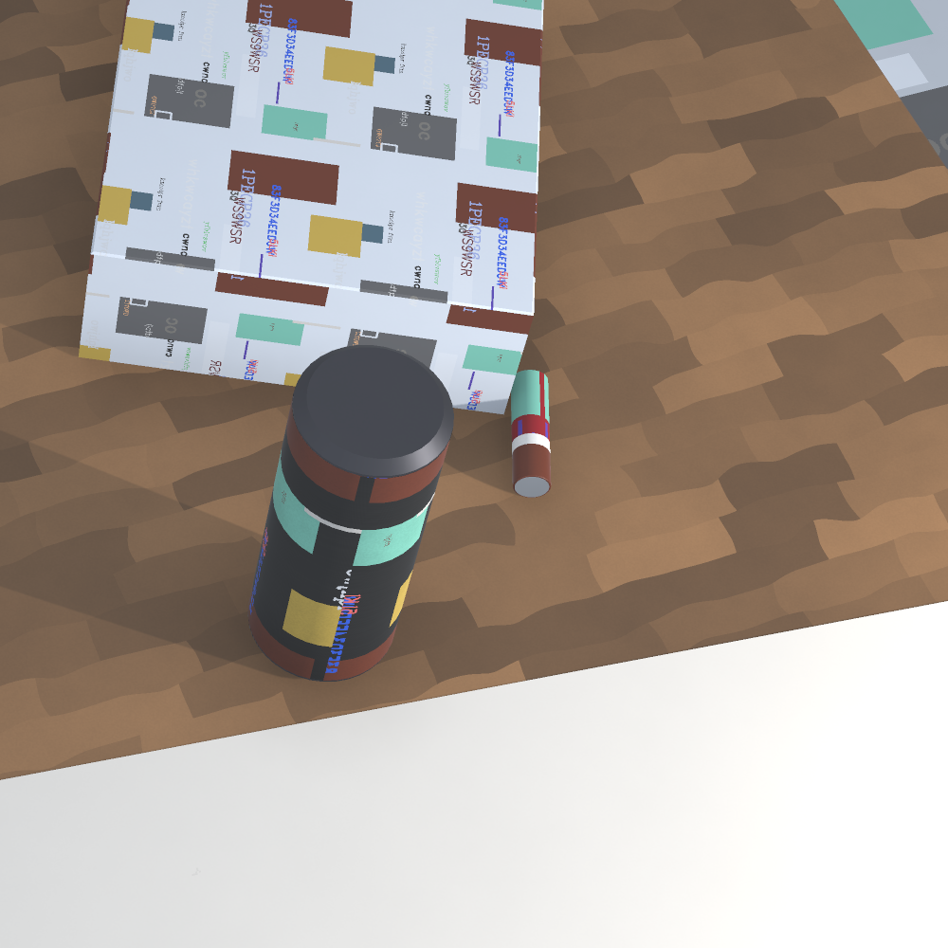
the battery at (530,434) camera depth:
1.162 m
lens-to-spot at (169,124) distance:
1.155 m
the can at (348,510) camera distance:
1.010 m
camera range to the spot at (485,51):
1.205 m
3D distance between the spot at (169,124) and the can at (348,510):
0.215 m
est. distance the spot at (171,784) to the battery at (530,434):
0.199 m
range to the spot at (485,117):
1.185 m
